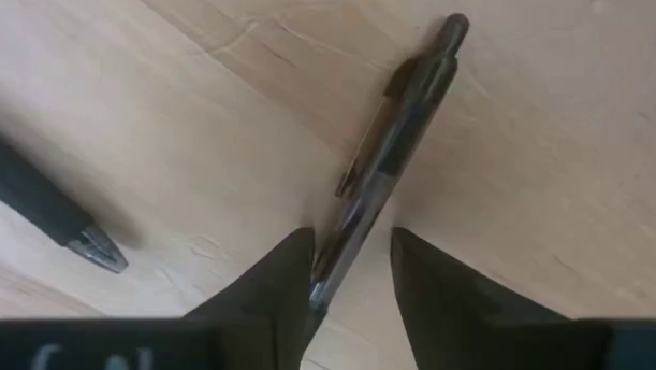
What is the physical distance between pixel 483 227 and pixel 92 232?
0.119 meters

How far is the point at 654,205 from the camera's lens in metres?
0.107

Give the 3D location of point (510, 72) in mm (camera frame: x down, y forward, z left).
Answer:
(-29, 89, -47)

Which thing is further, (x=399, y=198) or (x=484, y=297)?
(x=399, y=198)

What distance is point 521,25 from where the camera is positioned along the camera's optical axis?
0.085 metres

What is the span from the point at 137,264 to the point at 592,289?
15.3cm

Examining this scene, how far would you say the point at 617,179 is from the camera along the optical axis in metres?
0.103

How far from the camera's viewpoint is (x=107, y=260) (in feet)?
0.346

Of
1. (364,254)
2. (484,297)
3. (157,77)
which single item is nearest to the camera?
(484,297)

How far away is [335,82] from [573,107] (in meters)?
0.065

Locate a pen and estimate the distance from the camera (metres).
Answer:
(395,141), 0.092 metres

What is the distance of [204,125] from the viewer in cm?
9.2

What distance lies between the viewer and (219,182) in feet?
0.324

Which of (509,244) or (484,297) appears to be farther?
(509,244)

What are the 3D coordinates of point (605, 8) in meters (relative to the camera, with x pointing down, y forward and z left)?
(-0.043, 0.084, -0.067)

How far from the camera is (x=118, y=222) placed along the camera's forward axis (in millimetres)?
103

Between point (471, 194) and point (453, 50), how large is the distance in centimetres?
4.2

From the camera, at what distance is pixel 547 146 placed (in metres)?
0.098
